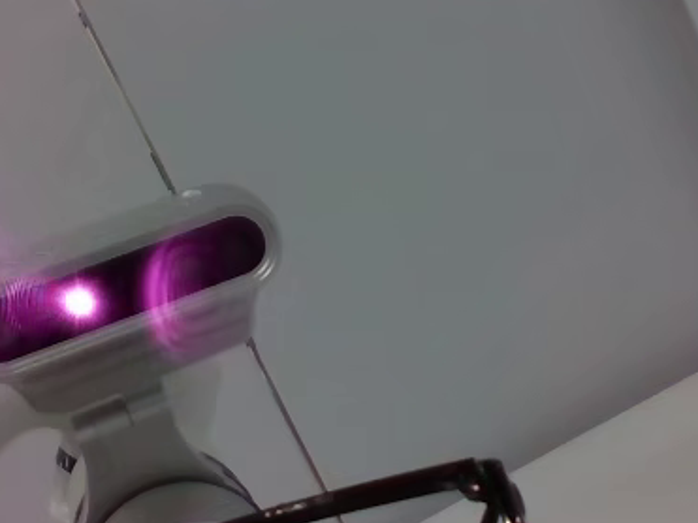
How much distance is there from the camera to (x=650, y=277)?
778 mm

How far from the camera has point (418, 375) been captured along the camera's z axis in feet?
2.419

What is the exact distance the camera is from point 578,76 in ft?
2.472

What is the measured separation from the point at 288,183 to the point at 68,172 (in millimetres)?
133

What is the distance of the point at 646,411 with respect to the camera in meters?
0.792

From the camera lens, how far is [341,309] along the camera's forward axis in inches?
28.35

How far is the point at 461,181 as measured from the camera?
0.736 metres

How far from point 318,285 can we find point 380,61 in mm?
146

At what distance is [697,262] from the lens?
78.7 cm

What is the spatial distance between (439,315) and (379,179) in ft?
0.318

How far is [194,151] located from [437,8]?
180 mm

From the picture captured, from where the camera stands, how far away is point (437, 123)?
729 millimetres

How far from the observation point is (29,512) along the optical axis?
0.679 metres

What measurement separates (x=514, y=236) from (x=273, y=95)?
184 millimetres

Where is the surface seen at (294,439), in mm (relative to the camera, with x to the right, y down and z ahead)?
(-34, 112, 717)

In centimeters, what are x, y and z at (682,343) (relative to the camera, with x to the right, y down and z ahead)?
(22.7, 5.6, 78.9)

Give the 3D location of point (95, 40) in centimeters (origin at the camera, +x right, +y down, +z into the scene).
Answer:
(-15.0, -13.0, 67.0)

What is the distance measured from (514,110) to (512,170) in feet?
0.128
